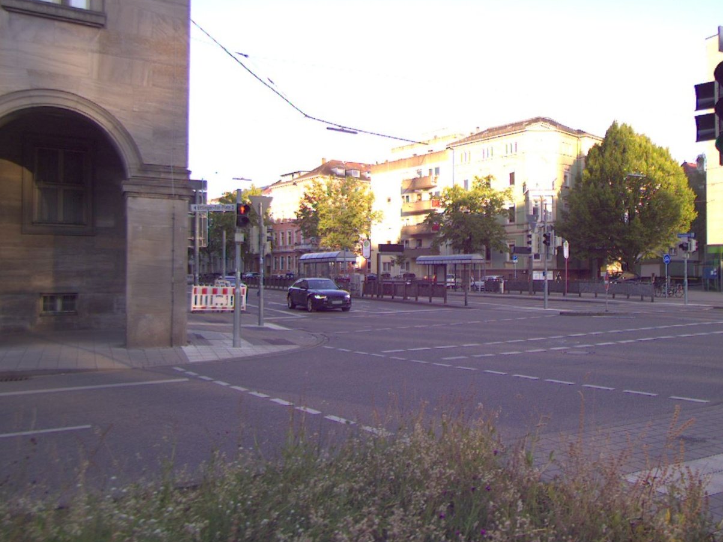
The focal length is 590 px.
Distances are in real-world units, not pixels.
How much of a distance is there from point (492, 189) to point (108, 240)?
46419 millimetres

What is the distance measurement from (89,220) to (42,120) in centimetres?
258

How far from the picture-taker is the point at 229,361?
38.4 feet

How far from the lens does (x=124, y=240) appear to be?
13148mm

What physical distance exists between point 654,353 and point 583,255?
54.6 m

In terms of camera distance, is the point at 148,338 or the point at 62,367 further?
the point at 148,338

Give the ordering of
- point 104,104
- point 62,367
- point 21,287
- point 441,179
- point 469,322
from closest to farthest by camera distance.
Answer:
point 62,367
point 104,104
point 21,287
point 469,322
point 441,179

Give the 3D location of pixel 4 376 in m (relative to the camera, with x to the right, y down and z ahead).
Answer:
(-5.77, 1.64, 10.40)

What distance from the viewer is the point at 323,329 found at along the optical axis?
17601 millimetres

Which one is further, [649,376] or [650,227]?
[650,227]

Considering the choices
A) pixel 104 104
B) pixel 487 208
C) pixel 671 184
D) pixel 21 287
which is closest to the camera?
pixel 104 104

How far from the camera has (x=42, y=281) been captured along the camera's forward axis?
51.3 feet

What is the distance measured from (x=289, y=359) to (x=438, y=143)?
212 ft

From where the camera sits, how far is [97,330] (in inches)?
591

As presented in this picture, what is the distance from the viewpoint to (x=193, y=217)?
29.7m

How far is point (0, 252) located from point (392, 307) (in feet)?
48.0

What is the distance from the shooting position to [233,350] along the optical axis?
12.9 meters

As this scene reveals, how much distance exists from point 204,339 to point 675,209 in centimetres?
4905

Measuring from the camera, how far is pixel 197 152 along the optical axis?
44.5 ft

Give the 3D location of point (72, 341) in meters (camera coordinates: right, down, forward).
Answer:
(-6.08, 1.43, 13.37)

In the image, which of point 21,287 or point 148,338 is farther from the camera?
point 21,287

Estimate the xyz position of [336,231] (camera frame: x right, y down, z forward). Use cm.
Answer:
(-303, -492, 7812)

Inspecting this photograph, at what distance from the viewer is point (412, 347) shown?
13.1 metres
